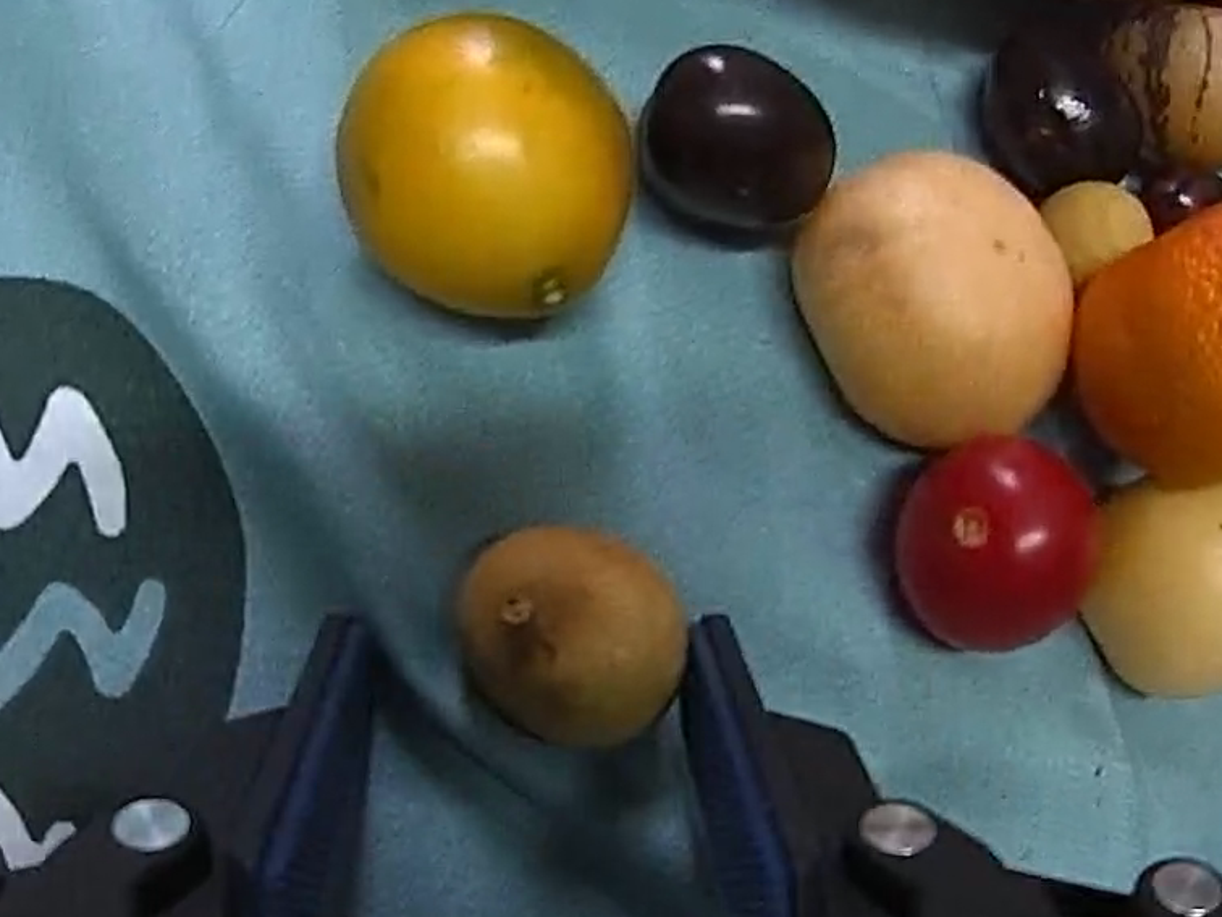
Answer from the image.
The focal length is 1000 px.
Tracing a straight line with your finger from the brown oval fruit seen at (573,633) toward the small red fruit seen at (994,537), do you move right or left? Answer: right
From the camera's angle, does the brown oval fruit seen at (573,633) head right if it's pushed at the small red fruit seen at (994,537)? Answer: yes
